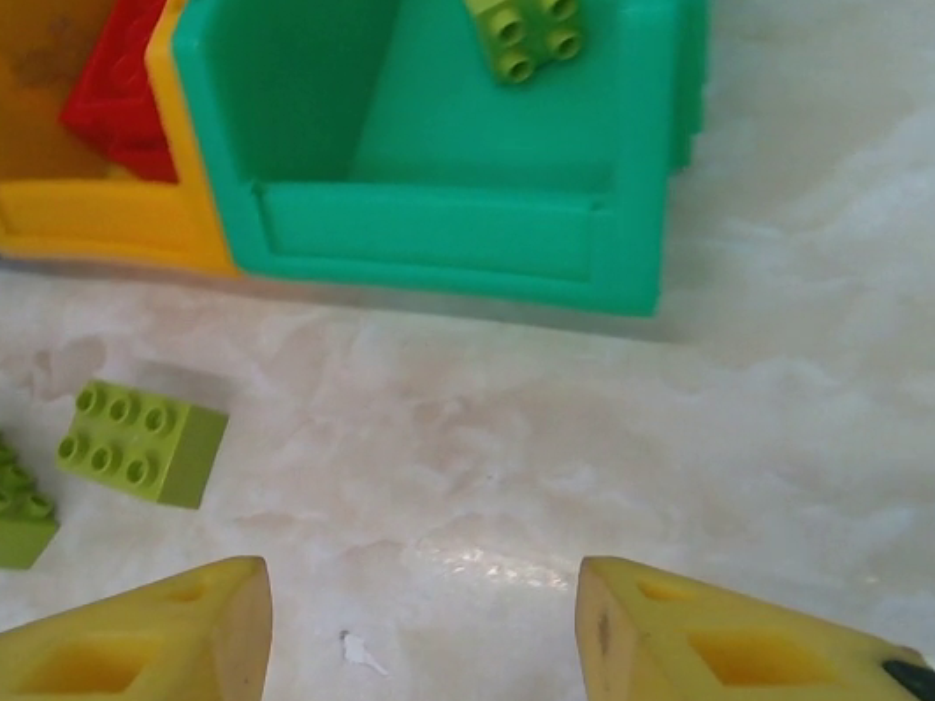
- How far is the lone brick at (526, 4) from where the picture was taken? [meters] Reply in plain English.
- It's roughly 0.198 meters from the lens.
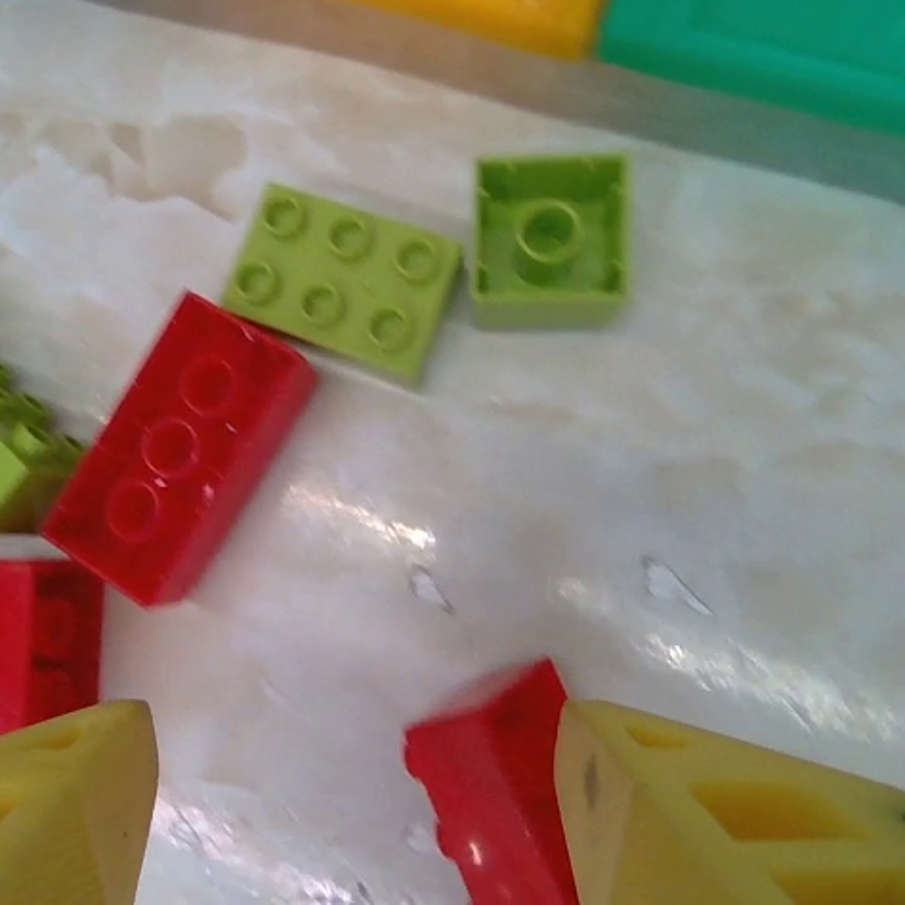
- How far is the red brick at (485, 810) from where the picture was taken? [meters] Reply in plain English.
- It's roughly 0.135 meters from the lens.
